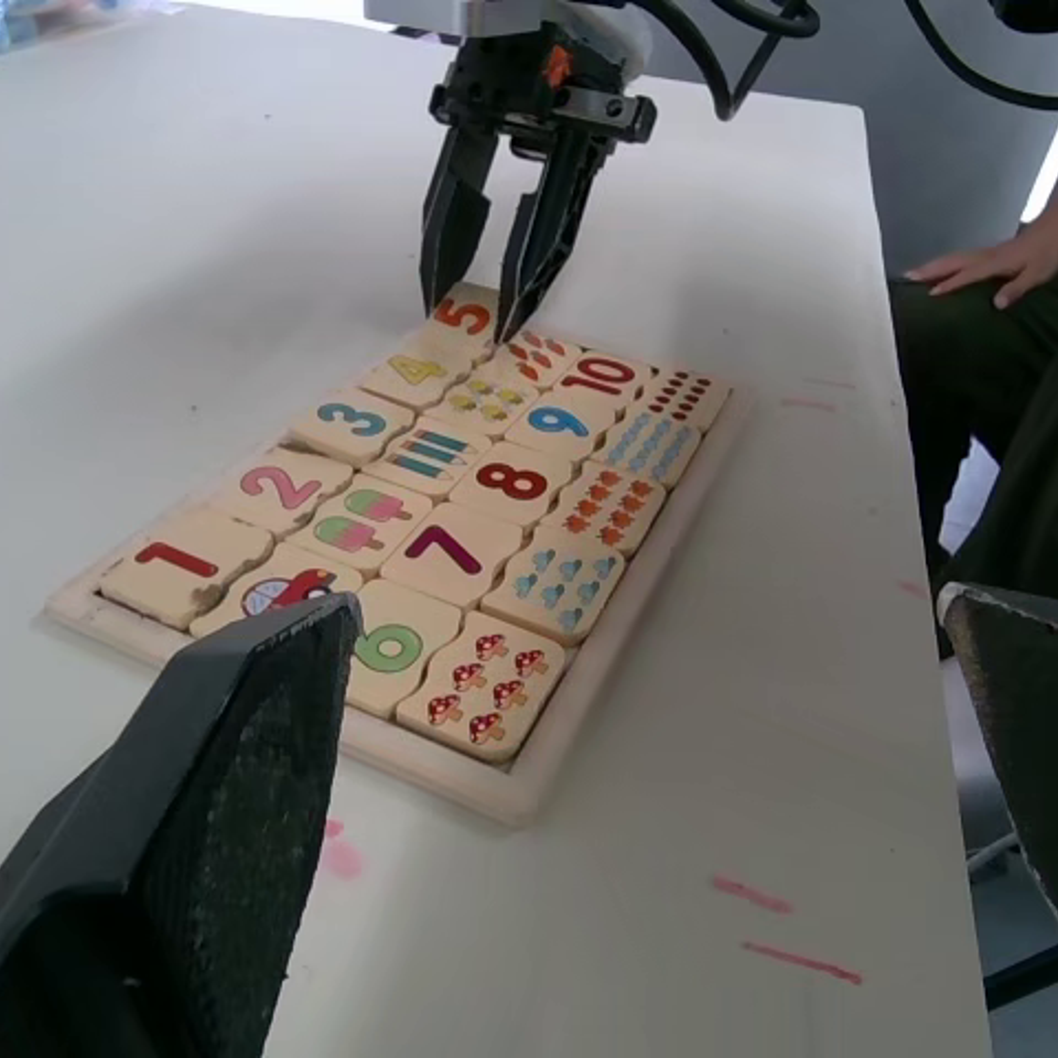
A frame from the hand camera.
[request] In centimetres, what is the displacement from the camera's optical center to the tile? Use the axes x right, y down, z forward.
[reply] (-1.9, 3.6, 19.7)
